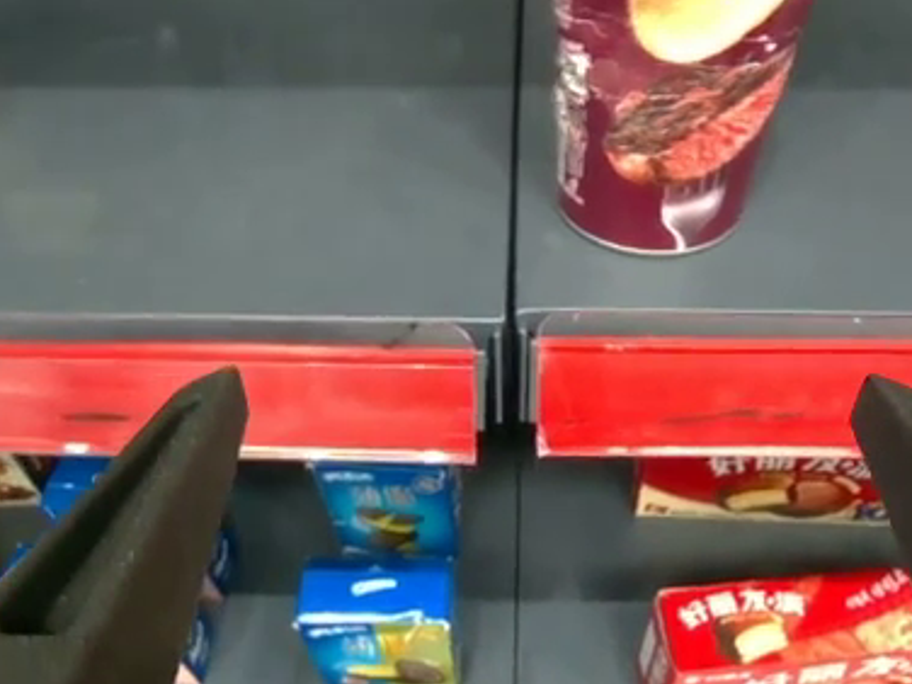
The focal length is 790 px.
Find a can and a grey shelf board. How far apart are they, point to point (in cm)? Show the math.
Can: at (677, 54), depth ≈ 20.7 cm
Grey shelf board: at (132, 156), depth ≈ 31.2 cm
Gap in the image plane ≈ 19.2 cm
Depth gap = 31.2 - 20.7 = 10.5 cm
Total distance = √(gap in the image plane² + depth gap²) = √(19.2² + 10.5²) = 21.9 cm
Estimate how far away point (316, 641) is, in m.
0.496
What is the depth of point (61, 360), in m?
0.257
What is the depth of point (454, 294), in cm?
26.0
